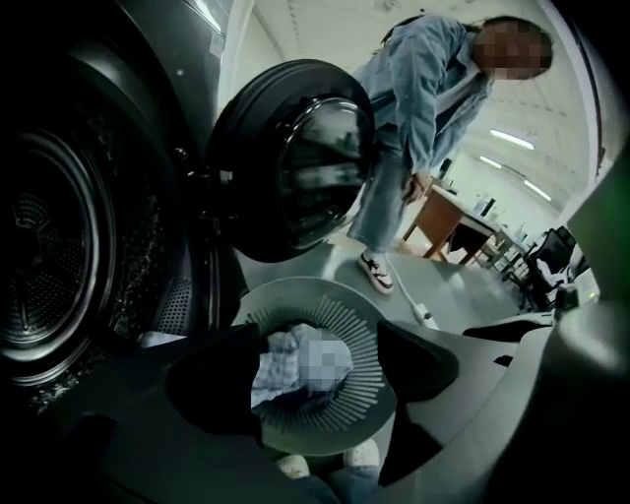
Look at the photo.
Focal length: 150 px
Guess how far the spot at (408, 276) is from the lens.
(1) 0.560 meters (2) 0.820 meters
2
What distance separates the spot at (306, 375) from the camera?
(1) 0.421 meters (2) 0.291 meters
2
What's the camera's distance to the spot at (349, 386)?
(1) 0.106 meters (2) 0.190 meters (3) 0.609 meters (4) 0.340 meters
4
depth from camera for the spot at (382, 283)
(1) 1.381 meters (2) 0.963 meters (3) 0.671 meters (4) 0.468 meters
3
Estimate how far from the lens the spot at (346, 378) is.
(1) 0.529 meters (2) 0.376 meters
2
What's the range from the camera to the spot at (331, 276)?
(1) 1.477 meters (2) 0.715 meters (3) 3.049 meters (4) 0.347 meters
2
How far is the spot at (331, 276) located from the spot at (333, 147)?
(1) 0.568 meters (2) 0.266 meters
1
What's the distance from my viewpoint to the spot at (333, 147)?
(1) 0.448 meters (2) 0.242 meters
2
